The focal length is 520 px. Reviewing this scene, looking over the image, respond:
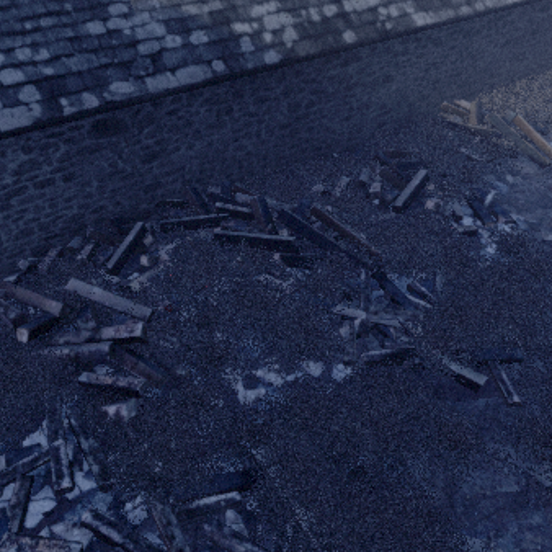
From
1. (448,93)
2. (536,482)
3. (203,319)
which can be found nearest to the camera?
(536,482)

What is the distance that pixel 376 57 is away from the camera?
11712mm

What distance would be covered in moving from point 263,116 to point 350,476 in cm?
704

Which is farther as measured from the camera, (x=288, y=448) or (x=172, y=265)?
(x=172, y=265)

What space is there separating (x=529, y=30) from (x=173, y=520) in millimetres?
15606

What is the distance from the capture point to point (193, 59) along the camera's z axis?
8.95 metres

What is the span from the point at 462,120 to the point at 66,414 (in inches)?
473

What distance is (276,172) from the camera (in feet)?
38.2

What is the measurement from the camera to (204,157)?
10241 millimetres

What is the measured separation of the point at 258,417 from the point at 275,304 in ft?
6.95

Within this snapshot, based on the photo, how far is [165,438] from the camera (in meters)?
6.75

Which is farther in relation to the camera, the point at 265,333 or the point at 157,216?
the point at 157,216

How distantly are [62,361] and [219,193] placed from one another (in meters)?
4.87

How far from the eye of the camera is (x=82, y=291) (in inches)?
325

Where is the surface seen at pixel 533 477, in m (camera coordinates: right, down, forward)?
(3.13, 2.46, 6.87)

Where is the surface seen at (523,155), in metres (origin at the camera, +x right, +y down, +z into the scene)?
(6.02, -3.00, 13.26)

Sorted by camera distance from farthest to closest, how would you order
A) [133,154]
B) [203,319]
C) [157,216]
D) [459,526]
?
1. [157,216]
2. [133,154]
3. [203,319]
4. [459,526]

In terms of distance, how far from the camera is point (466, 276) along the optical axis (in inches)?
372

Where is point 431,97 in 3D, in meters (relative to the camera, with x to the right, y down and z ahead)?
(4.04, -4.75, 13.91)

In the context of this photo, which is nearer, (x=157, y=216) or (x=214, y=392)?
(x=214, y=392)

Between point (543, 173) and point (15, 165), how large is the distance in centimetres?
1145

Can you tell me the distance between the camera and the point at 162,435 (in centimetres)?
668

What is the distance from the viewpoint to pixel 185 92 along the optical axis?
29.2ft
